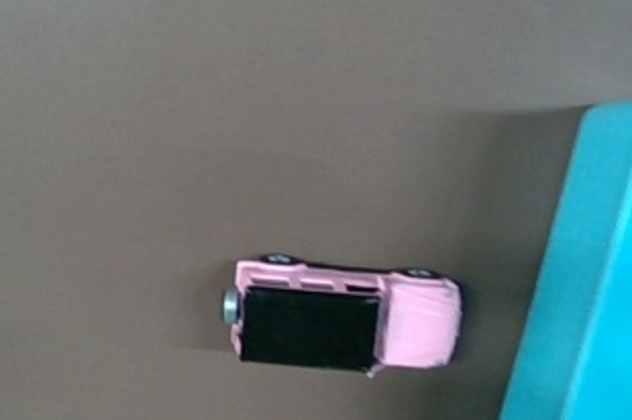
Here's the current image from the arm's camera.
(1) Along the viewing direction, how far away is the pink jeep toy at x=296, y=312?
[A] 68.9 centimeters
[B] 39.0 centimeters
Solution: B
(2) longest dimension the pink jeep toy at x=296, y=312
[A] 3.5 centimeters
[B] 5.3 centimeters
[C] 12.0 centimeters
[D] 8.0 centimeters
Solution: C
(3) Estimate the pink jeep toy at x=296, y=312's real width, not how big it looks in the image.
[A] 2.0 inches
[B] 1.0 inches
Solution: A
